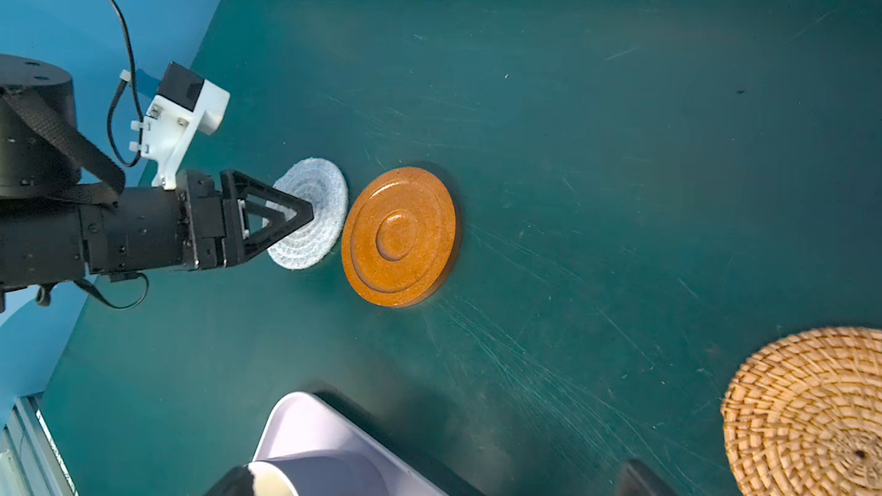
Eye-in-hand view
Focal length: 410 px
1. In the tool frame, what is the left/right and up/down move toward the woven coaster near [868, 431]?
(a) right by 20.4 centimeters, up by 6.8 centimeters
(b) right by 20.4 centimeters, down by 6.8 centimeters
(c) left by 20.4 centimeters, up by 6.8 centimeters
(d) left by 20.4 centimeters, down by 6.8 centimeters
b
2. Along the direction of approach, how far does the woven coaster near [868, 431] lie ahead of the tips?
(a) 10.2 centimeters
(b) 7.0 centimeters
b
